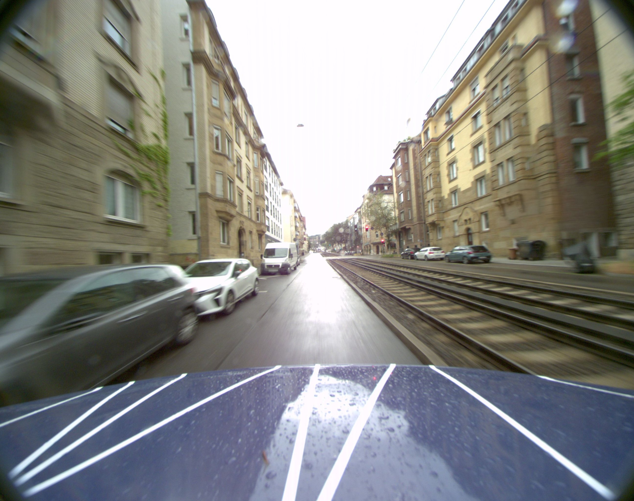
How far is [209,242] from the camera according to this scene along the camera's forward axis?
14395mm

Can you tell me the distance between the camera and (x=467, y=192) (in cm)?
2353

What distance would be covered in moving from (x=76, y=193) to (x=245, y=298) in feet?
18.9

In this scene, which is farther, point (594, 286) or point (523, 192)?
point (523, 192)

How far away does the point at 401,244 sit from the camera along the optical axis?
4379 cm

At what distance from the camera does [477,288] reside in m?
8.65

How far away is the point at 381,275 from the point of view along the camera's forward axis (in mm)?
13576

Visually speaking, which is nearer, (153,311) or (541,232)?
(153,311)

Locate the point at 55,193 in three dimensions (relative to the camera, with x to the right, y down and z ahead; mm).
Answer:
(-7071, -1593, 6003)

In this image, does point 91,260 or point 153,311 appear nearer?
point 153,311

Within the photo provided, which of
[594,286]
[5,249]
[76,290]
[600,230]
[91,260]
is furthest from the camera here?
[600,230]

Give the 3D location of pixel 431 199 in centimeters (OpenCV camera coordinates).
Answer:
(1497, -714, 2945)

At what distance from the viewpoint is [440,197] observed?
91.9 feet

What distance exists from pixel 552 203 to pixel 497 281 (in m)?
11.5

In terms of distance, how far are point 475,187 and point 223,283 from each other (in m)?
25.8

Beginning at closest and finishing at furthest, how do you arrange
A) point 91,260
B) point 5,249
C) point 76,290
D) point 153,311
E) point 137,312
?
1. point 76,290
2. point 137,312
3. point 153,311
4. point 5,249
5. point 91,260

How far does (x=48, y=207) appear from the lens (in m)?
5.78

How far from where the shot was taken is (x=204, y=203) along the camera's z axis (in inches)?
564

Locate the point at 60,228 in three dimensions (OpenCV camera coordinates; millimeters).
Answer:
(-6990, -671, 6034)

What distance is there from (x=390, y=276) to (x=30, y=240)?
45.4 ft

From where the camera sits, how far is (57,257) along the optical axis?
233 inches

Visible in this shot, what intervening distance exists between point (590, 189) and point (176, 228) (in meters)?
27.8

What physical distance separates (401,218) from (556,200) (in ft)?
71.1
